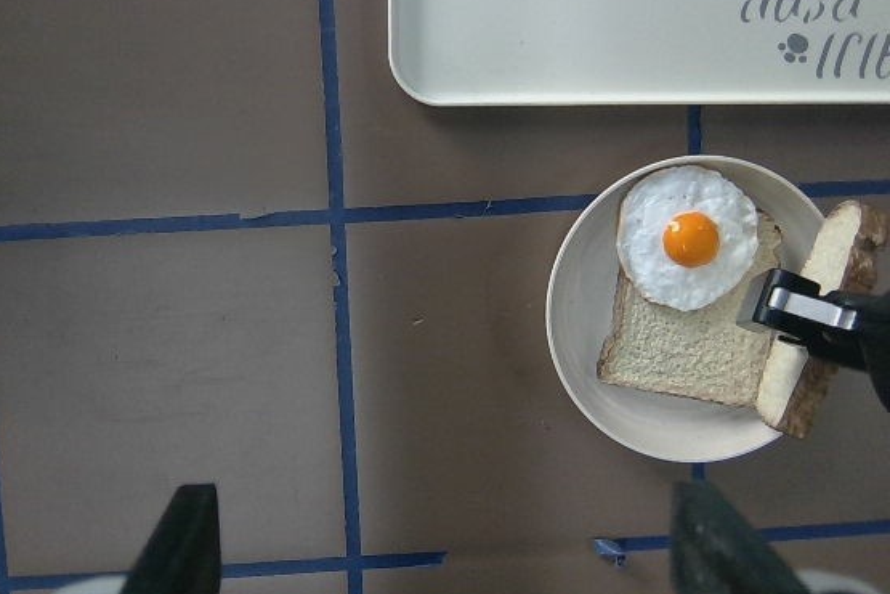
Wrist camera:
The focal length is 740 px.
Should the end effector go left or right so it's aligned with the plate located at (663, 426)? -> Right.
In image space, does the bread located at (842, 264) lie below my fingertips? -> No.
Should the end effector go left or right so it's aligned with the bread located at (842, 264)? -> Right.
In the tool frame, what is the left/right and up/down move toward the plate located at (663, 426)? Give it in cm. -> Move 17.7 cm right and 10.6 cm down.
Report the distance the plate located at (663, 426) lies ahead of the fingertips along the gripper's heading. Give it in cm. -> That'd be 32.8 cm.
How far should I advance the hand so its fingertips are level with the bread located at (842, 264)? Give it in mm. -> Roughly 227 mm ahead of the tips.
